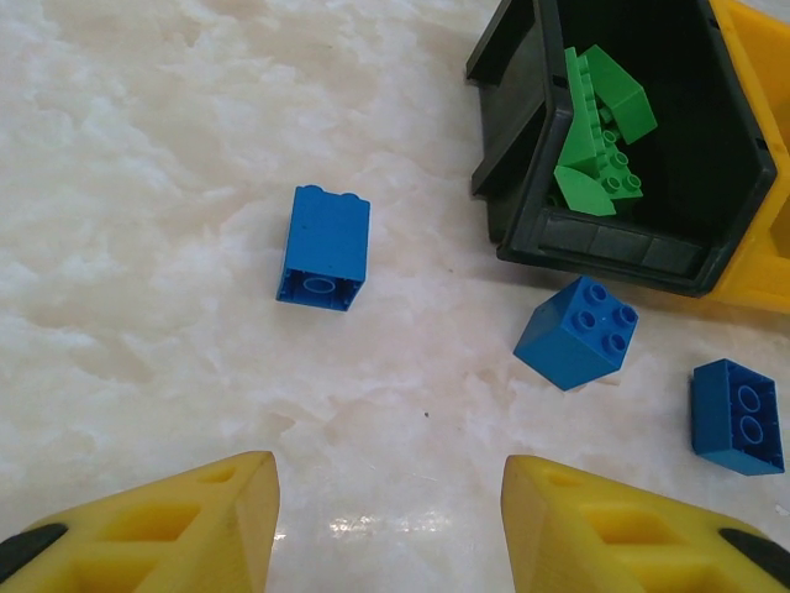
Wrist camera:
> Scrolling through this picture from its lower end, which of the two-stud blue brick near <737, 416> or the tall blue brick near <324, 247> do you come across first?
The two-stud blue brick
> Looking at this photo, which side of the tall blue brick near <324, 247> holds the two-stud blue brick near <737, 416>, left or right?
Right
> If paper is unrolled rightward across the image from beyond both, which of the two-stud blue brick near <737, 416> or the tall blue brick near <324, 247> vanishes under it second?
The two-stud blue brick
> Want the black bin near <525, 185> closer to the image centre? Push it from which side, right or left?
Right
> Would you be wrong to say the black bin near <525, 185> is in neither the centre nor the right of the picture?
Yes
